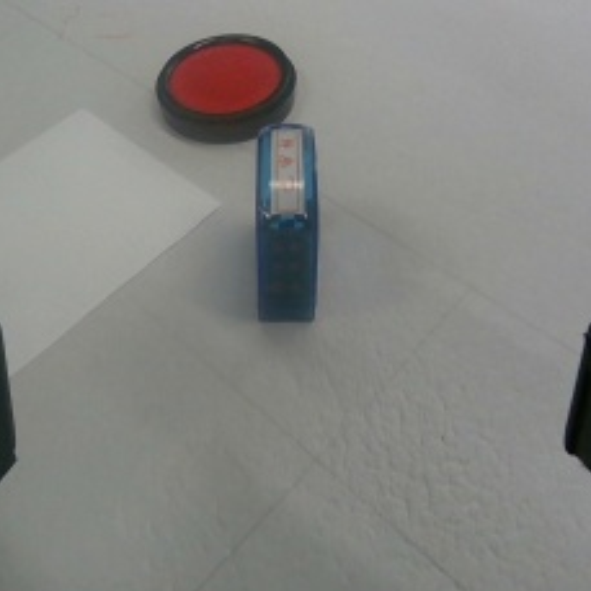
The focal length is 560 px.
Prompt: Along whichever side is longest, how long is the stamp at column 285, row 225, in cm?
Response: 7.0 centimeters.

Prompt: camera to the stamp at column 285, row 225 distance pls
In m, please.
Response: 0.171 meters.

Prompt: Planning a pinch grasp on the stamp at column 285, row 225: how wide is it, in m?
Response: 0.018 meters.

